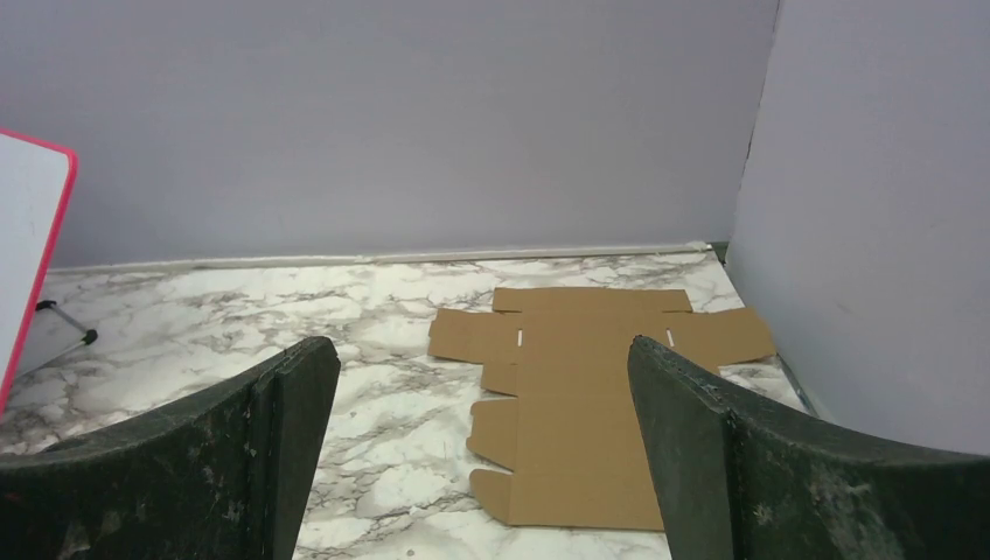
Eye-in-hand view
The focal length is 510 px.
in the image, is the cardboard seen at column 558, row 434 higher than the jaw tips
no

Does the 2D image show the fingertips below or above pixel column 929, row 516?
above

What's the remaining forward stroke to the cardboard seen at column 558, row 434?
~0.122 m

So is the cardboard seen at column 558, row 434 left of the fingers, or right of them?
right

